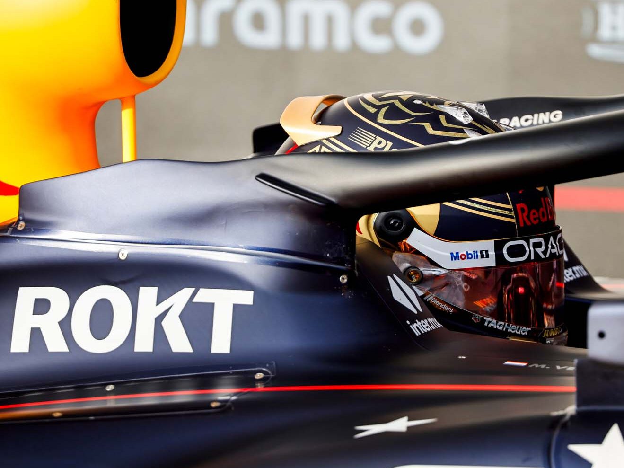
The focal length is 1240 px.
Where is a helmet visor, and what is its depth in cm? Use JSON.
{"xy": [490, 281], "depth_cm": 130.5}
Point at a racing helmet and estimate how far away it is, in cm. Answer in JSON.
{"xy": [455, 235], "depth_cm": 131.6}
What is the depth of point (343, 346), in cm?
107.5
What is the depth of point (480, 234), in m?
1.319
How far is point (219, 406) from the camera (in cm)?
101.2
